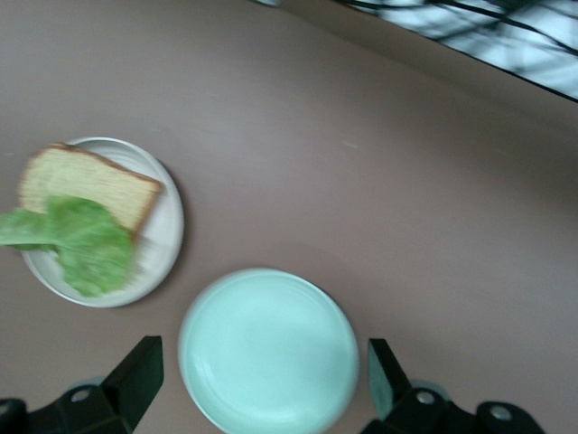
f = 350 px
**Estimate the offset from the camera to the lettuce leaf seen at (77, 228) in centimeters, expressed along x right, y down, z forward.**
(-23.8, 1.1, 38.5)

